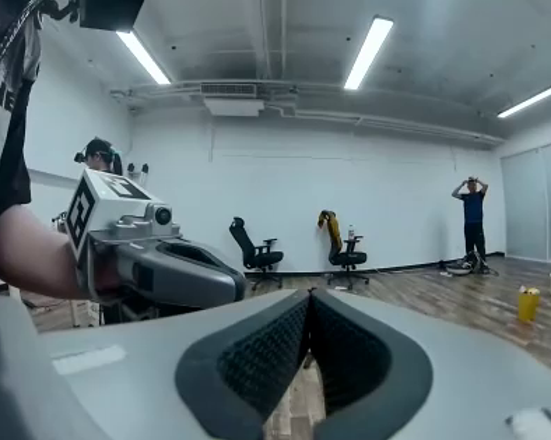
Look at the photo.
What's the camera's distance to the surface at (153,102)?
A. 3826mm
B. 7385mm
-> A
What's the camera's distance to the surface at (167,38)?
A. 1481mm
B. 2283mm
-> B
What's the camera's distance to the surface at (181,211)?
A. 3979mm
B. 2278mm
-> A
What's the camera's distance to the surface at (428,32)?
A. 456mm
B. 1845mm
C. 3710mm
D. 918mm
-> B
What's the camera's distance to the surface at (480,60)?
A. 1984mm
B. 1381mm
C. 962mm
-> A
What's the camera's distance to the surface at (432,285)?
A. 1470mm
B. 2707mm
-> B
